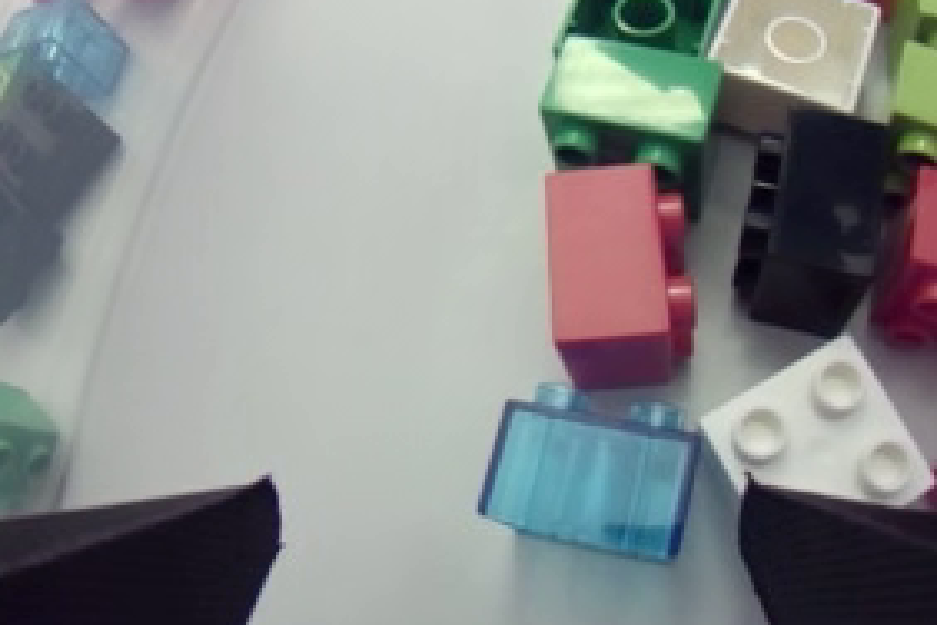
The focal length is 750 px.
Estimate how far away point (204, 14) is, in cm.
19.5
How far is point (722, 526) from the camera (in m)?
0.133
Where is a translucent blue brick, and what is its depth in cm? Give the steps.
Location: (593, 470)
Endpoints: (493, 450), (688, 489)
Span in pixels = √((688 - 493)² + (489 - 450)²) = 199 px
True span ≈ 3.1 cm
Depth = focal length · true span / span in pixels = 750 · 3.1 / 199 = 11.7 cm
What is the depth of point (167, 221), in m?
0.186
